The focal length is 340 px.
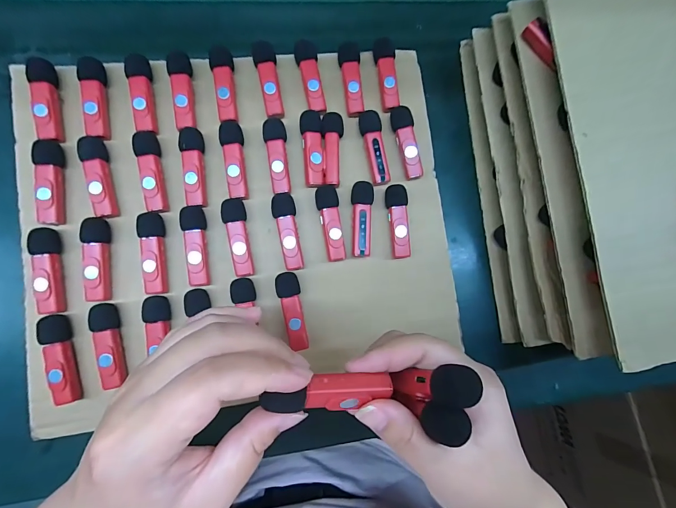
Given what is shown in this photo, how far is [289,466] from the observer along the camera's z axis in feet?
1.025

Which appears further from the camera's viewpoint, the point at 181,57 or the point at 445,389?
the point at 181,57

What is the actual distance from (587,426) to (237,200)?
82.6cm

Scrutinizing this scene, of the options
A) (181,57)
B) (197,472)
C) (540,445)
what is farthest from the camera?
(540,445)

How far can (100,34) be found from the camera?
0.294 m

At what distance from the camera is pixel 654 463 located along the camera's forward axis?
548 mm

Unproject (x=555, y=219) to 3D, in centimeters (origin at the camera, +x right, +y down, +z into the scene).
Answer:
(17.1, -2.7, 26.4)

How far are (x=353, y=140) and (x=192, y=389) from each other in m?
0.250

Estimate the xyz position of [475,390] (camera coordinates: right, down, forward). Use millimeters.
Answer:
(65, 64, 159)

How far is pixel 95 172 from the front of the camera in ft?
0.869

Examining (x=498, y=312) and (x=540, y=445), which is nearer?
(x=498, y=312)

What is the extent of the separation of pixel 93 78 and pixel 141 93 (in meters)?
0.041

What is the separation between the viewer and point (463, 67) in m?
0.331

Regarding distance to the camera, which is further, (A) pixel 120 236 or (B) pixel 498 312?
(B) pixel 498 312

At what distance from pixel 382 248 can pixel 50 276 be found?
0.264m

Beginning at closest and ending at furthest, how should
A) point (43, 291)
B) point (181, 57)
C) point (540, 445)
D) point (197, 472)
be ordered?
point (197, 472)
point (43, 291)
point (181, 57)
point (540, 445)

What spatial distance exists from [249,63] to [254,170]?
3.75 inches

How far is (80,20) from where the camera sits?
0.285 m

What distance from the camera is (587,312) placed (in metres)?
0.262

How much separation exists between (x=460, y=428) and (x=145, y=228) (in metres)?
0.260

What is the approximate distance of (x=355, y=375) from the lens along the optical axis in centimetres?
17.1

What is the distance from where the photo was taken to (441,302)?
0.303m

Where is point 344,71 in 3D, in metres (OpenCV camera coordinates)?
(0.006, -0.163, 0.301)
